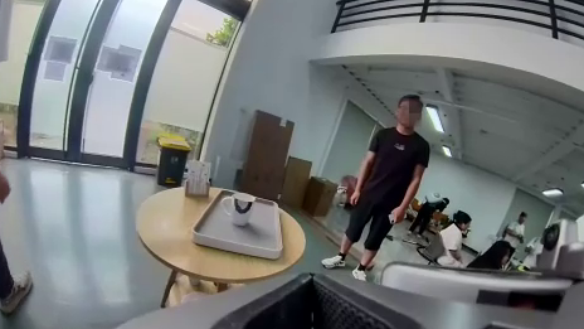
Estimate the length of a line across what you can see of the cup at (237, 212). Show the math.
Real size: about 10.3 cm
Opposite edges: (237, 193), (237, 225)
Apparent size = 225 - 193 = 32 px
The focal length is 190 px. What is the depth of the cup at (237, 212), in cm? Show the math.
Depth = focal length * real size / apparent size = 190 * 10.3 / 32 = 61.2 cm
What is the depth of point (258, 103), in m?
2.622
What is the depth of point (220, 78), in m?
2.333
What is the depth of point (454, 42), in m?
1.320
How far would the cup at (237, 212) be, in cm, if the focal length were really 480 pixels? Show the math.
Depth = focal length * real size / apparent size = 480 * 10.3 / 32 = 154.5 cm
